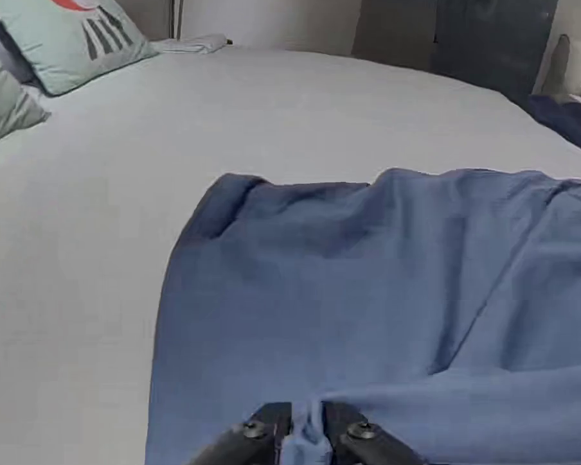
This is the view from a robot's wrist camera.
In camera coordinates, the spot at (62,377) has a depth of 163 millimeters.
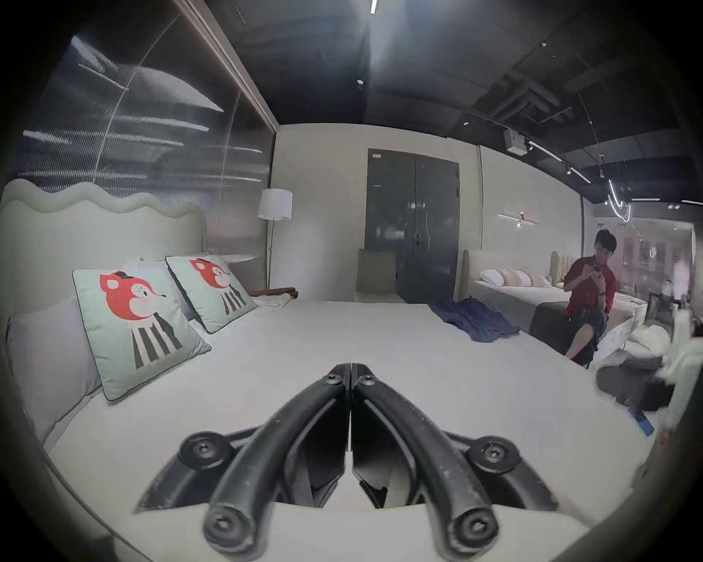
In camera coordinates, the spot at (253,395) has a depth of 421 millimeters.
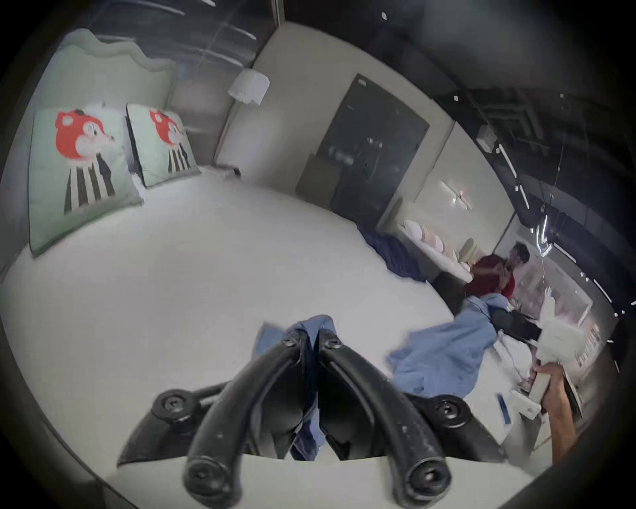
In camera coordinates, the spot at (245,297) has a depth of 356 millimeters.
